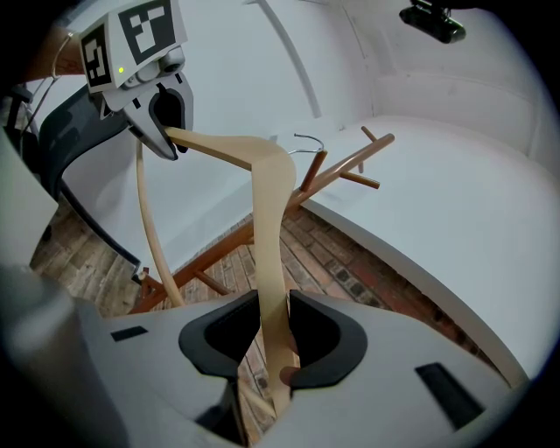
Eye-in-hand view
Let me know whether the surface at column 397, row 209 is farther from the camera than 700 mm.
no
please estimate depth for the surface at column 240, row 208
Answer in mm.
889 mm
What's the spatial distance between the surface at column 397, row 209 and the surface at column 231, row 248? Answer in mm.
453 mm
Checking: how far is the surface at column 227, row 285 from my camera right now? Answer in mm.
550 mm
